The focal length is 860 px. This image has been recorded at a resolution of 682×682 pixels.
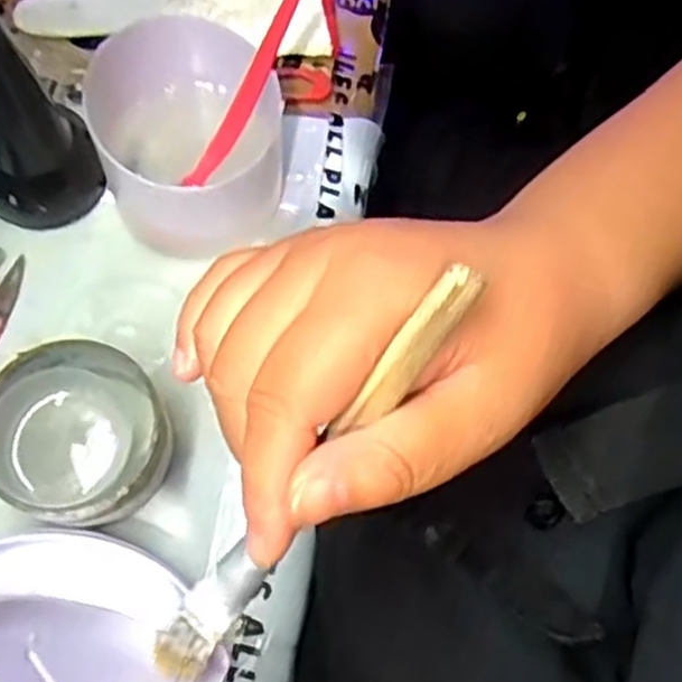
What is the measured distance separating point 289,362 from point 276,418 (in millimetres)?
14

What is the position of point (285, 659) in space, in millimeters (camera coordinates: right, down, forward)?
(-28, 158, 430)

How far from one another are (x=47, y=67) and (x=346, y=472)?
40.3cm

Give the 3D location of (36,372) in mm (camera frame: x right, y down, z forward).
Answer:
(-141, 14, 403)

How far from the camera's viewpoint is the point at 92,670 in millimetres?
258

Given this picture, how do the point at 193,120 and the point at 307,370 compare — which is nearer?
the point at 307,370

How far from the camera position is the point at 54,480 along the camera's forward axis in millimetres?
420

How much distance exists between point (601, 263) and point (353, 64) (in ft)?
1.093

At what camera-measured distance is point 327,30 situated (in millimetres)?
533

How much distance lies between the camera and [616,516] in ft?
0.813

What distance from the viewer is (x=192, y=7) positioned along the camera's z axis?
53.8cm

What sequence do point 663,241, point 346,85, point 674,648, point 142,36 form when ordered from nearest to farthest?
point 674,648
point 663,241
point 142,36
point 346,85

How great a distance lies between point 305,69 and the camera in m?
0.526

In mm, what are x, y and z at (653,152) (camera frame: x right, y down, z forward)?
(102, -62, 276)

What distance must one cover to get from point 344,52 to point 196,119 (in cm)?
11.8

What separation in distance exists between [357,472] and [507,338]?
0.055m

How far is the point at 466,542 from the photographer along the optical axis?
275mm

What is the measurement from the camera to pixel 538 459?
269 mm

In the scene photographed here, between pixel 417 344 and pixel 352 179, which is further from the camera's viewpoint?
pixel 352 179

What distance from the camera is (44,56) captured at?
519 mm

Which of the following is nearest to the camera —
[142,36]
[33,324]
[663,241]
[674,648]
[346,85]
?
[674,648]

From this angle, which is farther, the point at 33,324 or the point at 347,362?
the point at 33,324

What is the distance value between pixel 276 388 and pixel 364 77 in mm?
369
